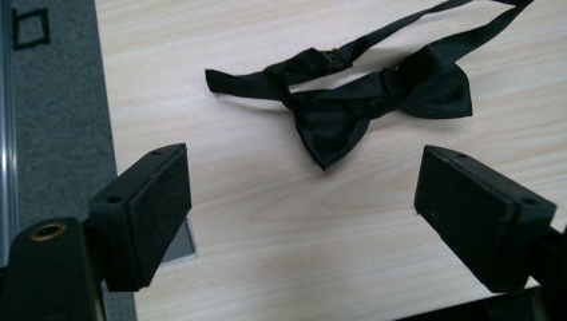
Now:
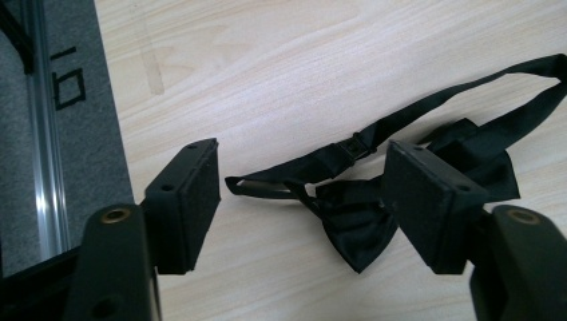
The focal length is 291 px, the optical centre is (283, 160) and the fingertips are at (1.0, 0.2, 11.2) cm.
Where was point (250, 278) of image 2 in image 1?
[218, 175]
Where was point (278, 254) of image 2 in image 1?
[249, 155]
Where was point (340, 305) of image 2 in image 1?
[303, 204]
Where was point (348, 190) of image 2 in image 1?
[323, 92]
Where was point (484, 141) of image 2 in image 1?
[448, 47]
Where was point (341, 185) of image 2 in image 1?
[318, 90]
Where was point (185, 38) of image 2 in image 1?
out of view
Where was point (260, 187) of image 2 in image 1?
[238, 86]
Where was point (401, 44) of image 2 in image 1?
out of view
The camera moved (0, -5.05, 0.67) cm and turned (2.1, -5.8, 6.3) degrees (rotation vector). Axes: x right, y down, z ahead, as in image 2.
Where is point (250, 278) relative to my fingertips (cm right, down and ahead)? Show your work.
In image 1: (218, 175)
Lens distortion: small
Without the rotation = (218, 175) rotated by (-2.1, 5.8, -6.3) degrees = (251, 191)
Shift in y = 191 - 278 = -87 px
Pixels from centre = 191 - 160 = 31 px
Depth = (focal length · move down - pixels from centre · move ahead) / shift = (291 · (-5.05) - 31 · 0.67) / (-87) = (-1469.55 - 20.77) / (-87) = -1490.32 / (-87) = 17.1 cm
Right of the camera = (x - centre x) · depth / focal length = (250 - 283) · 17.1 / 291 = -1.9 cm
Down from the camera = (y - centre y) · depth / focal length = (278 - 160) · 17.1 / 291 = 6.9 cm
From the fingertips = (right, down, depth) - fingertips = (-1.9, 6.9, 17.1) - (1.0, 0.2, 11.2) = (-2.9, 6.7, 5.9) cm
Would the fingertips close on that exact spot? no
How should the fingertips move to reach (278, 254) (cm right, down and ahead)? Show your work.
In image 1: (249, 155)
Lens distortion: small
Without the rotation = (249, 155) rotated by (-2.1, 5.8, -6.3) degrees = (279, 168)
Shift in y = 168 - 254 = -86 px
Pixels from centre = 168 - 160 = 8 px
Depth = (focal length · move down - pixels from centre · move ahead) / shift = (291 · (-5.05) - 8 · 0.67) / (-86) = (-1469.55 - 5.36) / (-86) = -1474.91 / (-86) = 17.2 cm
Right of the camera = (x - centre x) · depth / focal length = (278 - 283) · 17.2 / 291 = -0.3 cm
Down from the camera = (y - centre y) · depth / focal length = (254 - 160) · 17.2 / 291 = 5.6 cm
From the fingertips = (right, down, depth) - fingertips = (-0.3, 5.6, 17.2) - (1.0, 0.2, 11.2) = (-1.3, 5.4, 6.0) cm
Would the fingertips close on that exact spot? no
